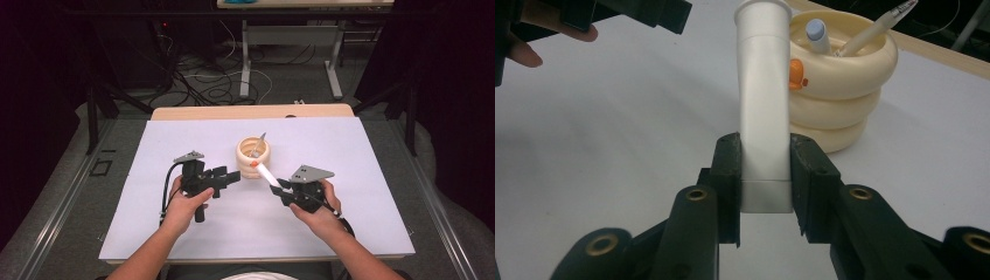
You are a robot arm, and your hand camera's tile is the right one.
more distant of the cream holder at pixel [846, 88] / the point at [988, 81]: point at [988, 81]
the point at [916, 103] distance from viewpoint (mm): 286
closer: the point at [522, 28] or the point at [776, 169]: point at [776, 169]
